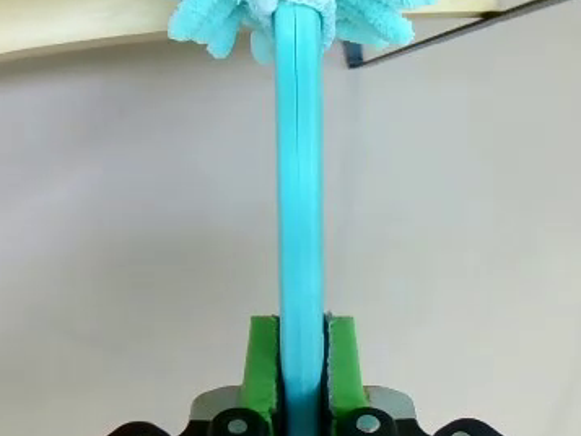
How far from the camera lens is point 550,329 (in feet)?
1.391

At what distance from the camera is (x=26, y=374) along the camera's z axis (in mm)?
333

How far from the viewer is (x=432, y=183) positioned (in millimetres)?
383

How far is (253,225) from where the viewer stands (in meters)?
0.357

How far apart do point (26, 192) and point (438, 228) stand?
0.262m

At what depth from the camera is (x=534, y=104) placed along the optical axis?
0.397 metres

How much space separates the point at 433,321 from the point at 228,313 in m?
0.142

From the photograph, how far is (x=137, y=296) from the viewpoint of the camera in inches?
13.58

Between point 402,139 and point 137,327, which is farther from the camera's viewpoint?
point 402,139

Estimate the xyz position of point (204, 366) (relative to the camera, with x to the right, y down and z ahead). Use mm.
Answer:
(-54, 94, 361)

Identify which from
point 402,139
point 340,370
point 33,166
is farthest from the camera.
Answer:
point 402,139

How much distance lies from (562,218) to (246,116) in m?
0.248

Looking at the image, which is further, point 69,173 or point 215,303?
point 215,303

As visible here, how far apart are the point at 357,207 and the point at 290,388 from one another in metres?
0.255

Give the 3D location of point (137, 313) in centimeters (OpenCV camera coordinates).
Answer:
(-9.2, 5.8, 34.6)

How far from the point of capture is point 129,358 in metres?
0.348

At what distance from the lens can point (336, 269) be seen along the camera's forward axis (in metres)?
0.374

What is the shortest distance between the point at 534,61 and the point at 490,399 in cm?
25.4

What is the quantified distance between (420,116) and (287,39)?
0.270 m

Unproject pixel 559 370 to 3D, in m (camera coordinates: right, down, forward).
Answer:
(0.215, 0.124, 0.432)

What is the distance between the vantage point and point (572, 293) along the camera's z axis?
16.75 inches

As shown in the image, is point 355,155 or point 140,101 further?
point 355,155

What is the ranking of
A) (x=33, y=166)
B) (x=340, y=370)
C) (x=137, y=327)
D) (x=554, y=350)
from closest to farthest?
(x=340, y=370) → (x=33, y=166) → (x=137, y=327) → (x=554, y=350)
